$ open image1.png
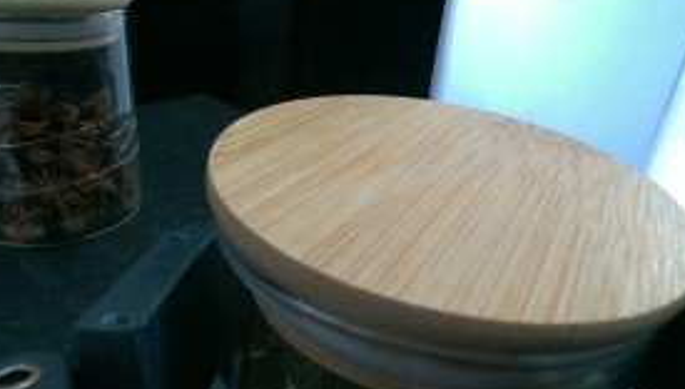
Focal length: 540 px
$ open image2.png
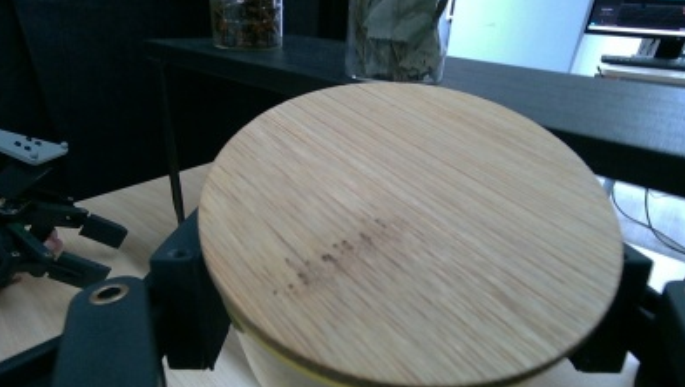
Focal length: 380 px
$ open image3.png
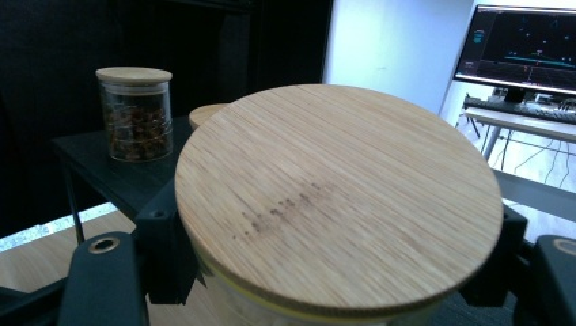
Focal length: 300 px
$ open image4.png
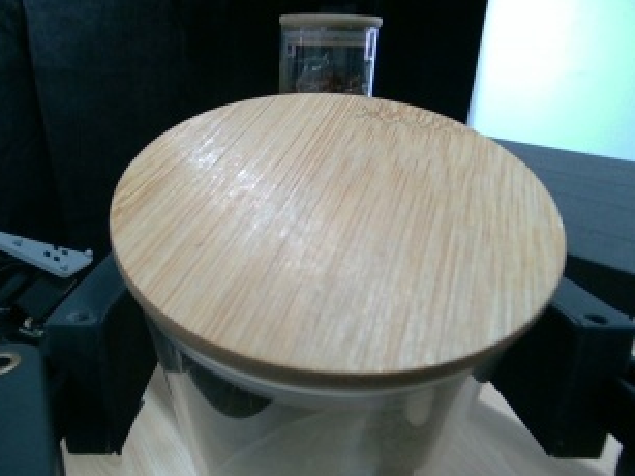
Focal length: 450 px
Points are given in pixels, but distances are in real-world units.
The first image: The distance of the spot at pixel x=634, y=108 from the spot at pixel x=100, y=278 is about 63.8 inches.
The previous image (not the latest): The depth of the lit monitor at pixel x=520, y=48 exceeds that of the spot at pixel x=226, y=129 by 50.3 inches.
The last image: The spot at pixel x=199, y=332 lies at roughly 2.0 inches from the camera.
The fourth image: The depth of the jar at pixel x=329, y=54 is 11.3 inches.
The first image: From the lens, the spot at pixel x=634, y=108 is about 59.1 inches away.
